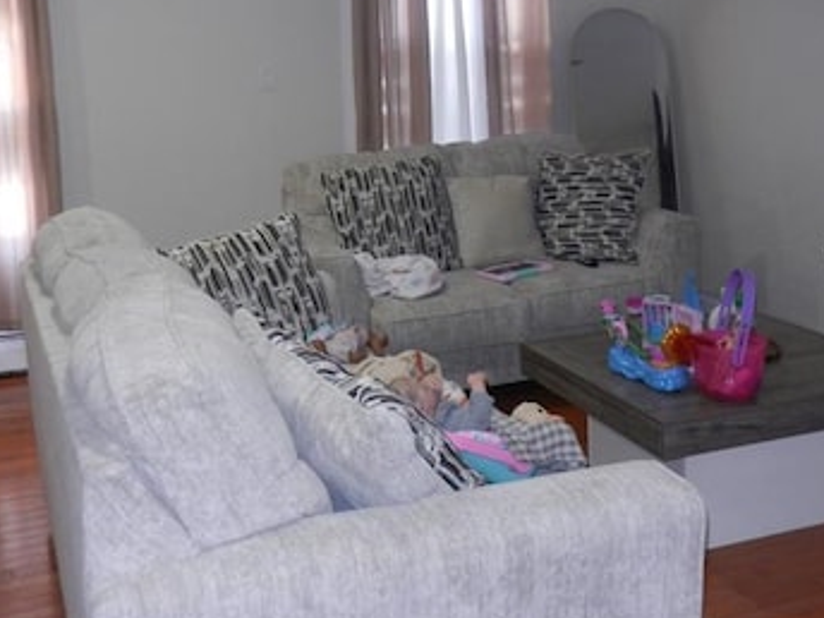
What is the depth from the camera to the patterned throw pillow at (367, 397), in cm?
182.6
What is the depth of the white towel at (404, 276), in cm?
410.9
